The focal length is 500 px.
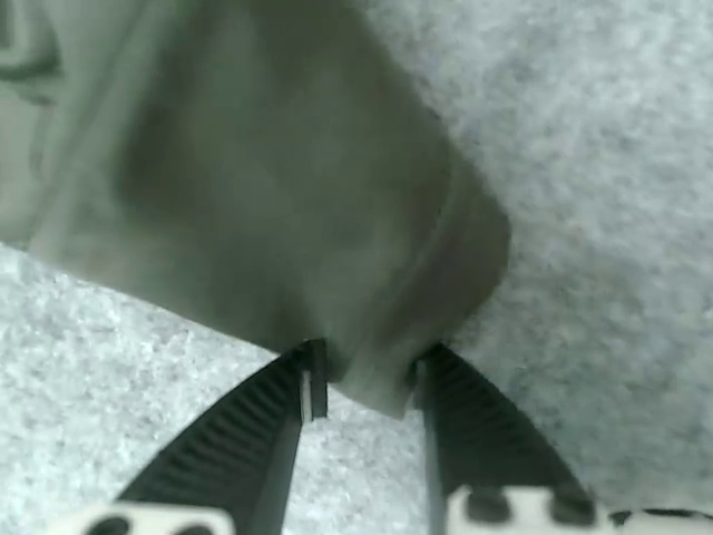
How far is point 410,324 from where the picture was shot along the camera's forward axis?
0.383 feet

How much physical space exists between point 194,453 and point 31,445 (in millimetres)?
84

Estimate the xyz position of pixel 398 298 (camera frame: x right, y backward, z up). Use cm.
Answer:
(1.0, -11.5, -0.7)

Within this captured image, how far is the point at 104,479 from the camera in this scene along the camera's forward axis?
0.478ft

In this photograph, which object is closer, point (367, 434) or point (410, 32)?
point (410, 32)

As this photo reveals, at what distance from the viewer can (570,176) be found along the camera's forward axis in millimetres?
110

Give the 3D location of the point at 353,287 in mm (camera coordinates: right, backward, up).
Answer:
(0, -118, -4)

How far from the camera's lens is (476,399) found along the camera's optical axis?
0.104 meters

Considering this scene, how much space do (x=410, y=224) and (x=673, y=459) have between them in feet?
0.274

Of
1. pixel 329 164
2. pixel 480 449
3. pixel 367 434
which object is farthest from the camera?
pixel 367 434

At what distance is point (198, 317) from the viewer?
4.91 inches

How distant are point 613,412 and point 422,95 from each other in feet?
0.281

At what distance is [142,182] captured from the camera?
11.4 cm

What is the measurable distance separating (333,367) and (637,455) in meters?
0.075

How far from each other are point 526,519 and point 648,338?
0.063 m

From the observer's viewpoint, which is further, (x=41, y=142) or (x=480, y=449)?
(x=41, y=142)

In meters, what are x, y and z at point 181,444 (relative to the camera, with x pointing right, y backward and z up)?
(-0.032, -0.093, -0.032)

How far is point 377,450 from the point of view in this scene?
13.4 centimetres

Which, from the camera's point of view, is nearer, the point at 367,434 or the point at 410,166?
the point at 410,166

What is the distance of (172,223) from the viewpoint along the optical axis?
0.374 ft

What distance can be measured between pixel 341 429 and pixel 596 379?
0.211ft

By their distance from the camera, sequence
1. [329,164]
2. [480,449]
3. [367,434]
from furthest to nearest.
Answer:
1. [367,434]
2. [329,164]
3. [480,449]

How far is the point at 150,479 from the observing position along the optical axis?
0.276 ft
